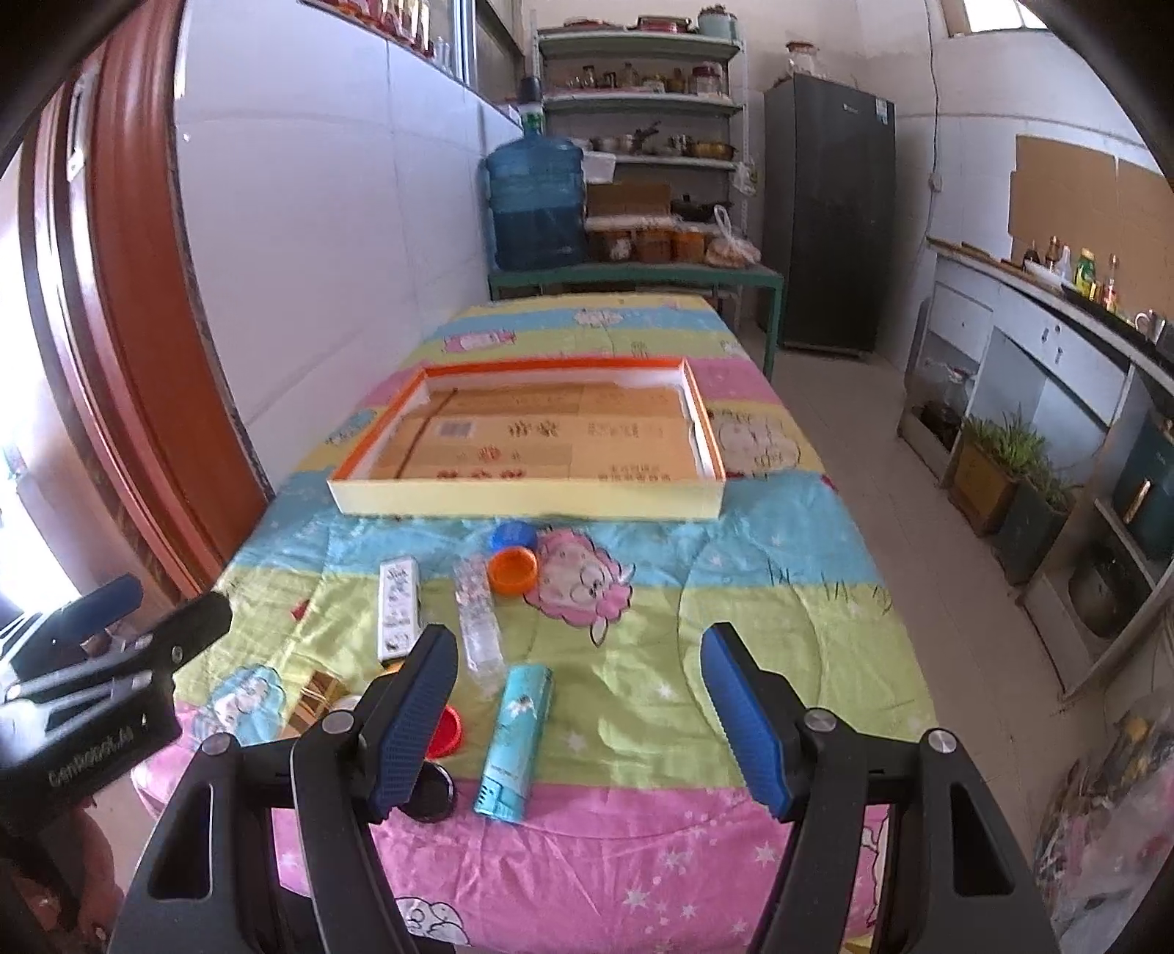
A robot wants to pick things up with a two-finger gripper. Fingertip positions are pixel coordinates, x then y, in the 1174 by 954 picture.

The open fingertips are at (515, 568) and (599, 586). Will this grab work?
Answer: No

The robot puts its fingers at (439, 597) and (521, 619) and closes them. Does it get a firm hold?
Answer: Yes

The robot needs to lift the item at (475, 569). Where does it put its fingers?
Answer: [[440, 613], [553, 555]]

